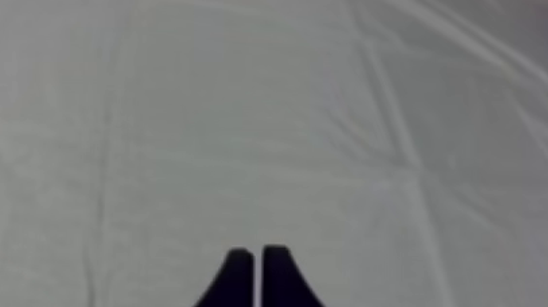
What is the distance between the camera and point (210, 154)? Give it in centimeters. 34.4 centimeters
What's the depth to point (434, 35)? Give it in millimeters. 534 millimeters
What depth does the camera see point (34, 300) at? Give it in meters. 0.246 meters
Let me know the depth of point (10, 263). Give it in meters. 0.256 meters
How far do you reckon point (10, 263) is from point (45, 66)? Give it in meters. 0.164 meters
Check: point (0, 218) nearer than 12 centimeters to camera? no
